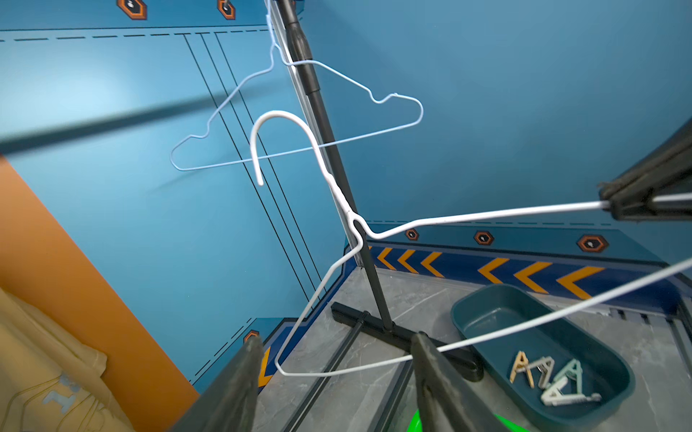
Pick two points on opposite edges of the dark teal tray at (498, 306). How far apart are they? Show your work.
True span ≈ 17.2 cm
Opposite edges: (515, 403), (593, 337)
Span in pixels = sqrt((593 - 515)^2 + (403 - 337)^2) = 102 px
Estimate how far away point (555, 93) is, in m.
0.44
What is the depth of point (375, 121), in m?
0.66
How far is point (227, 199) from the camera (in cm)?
56.2
